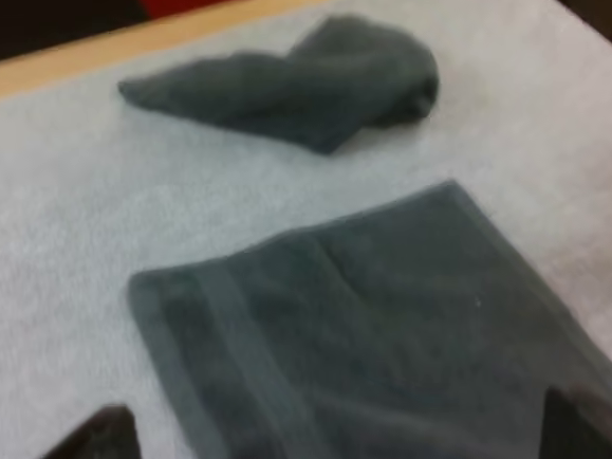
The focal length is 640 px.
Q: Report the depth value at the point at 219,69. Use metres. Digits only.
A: 0.513
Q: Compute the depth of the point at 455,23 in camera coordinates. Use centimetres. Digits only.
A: 60.8
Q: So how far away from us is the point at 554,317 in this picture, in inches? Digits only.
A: 18.1
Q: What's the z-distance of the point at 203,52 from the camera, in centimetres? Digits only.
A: 53.6
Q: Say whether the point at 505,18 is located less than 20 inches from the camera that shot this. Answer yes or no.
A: No
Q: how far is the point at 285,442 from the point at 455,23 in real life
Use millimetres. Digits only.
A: 417
